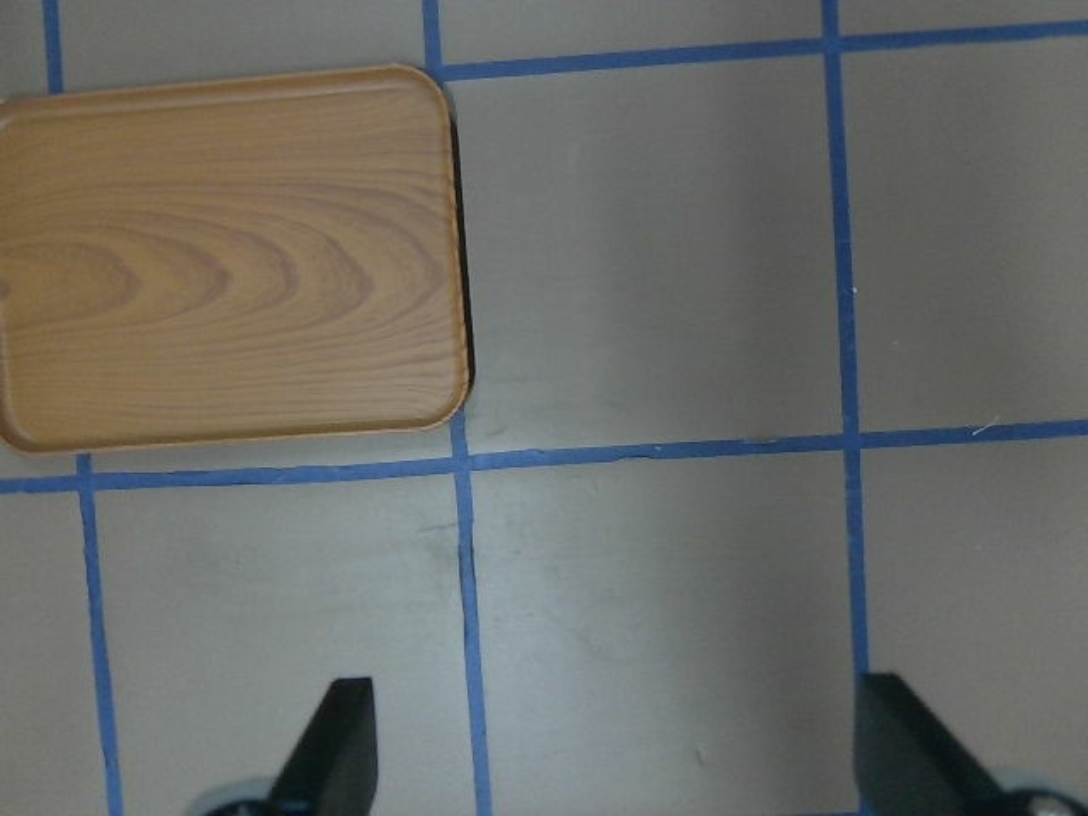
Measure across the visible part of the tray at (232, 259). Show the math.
Actual size ≈ 22.2 cm
Edge pixels: (214, 83), (237, 438)
Apparent size = √((237 − 214)² + (438 − 83)²) = 356 px
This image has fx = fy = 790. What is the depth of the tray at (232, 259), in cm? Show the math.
Depth = focal length × actual size / apparent size = 790 × 22.2 / 356 = 49.3 cm
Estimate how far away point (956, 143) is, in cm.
47.6
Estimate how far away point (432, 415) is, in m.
0.492
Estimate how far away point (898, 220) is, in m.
0.480
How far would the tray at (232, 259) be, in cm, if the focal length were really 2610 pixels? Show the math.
Depth = focal length × actual size / apparent size = 2610 × 22.2 / 356 = 162.8 cm
